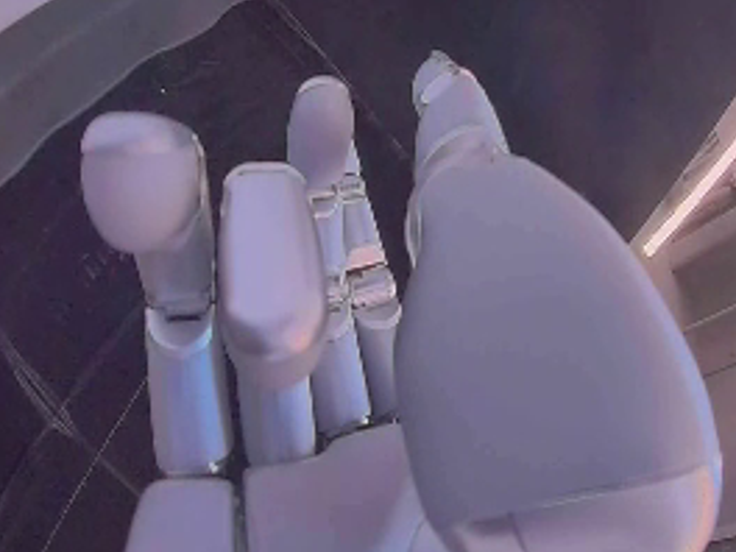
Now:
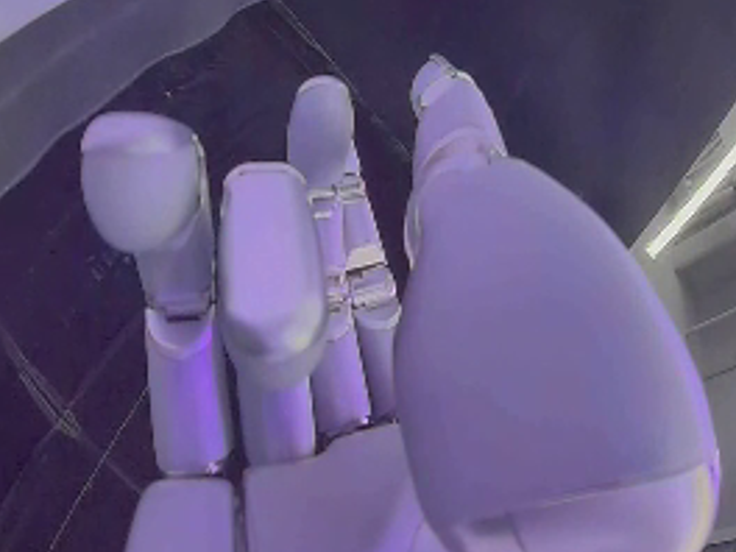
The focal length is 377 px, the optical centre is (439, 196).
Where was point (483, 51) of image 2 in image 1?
[481, 49]
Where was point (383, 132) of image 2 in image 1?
[380, 131]
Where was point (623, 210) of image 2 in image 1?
[620, 209]
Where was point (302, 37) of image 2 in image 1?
[298, 34]
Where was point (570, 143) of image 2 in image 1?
[566, 141]
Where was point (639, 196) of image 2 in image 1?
[636, 195]
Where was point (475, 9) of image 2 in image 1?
[471, 6]
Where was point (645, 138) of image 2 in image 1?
[641, 136]
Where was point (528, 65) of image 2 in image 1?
[524, 63]
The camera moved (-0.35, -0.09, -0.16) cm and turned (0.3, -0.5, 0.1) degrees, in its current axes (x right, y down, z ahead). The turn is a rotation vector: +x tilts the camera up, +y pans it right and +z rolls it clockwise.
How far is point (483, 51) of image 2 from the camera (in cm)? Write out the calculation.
In image 1: (481, 49)
Lens distortion: too large to triangulate
Depth by eye: about 88.0 cm
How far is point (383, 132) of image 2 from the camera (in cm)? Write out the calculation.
In image 1: (380, 131)
Lens distortion: too large to triangulate
Depth by eye: about 95.8 cm
